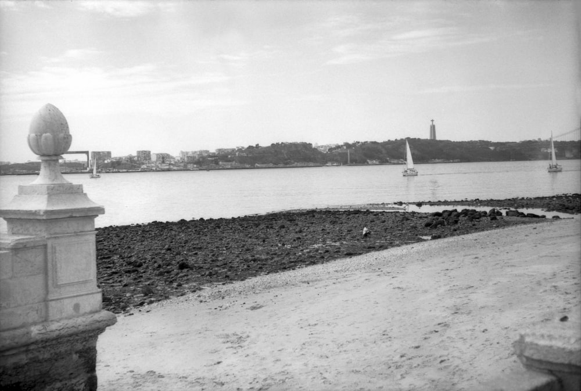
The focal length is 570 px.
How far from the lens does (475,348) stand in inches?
226

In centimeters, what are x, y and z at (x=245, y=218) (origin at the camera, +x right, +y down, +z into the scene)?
(-233, 117, 2969)

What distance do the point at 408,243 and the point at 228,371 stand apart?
1169cm

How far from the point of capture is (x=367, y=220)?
2402 cm

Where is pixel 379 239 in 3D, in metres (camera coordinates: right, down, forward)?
(2.83, 1.39, 18.31)

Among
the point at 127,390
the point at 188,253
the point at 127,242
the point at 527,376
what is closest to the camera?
the point at 527,376

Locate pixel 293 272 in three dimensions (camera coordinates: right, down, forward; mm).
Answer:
(58, 1707, 12688)

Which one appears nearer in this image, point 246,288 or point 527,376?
point 527,376

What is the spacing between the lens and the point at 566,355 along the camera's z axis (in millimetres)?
2867

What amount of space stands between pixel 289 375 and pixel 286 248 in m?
10.7

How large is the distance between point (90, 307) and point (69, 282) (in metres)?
0.29

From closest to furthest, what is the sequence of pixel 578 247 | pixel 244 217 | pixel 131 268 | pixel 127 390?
pixel 127 390 → pixel 578 247 → pixel 131 268 → pixel 244 217

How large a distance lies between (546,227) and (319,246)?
638 centimetres

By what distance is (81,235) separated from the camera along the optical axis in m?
4.59

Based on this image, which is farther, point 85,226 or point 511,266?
point 511,266

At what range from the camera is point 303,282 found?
1124 centimetres

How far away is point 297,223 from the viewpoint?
961 inches

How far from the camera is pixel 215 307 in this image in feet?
31.7

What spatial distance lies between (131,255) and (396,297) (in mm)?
9579

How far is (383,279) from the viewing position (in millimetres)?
10258

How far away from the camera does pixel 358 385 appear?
5426 mm

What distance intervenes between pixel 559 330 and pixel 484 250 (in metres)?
9.61

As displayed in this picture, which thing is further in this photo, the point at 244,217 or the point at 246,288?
the point at 244,217
